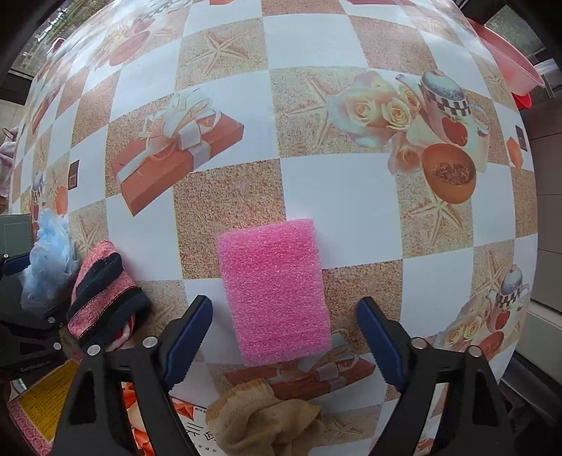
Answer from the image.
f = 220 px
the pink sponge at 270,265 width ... 44 mm
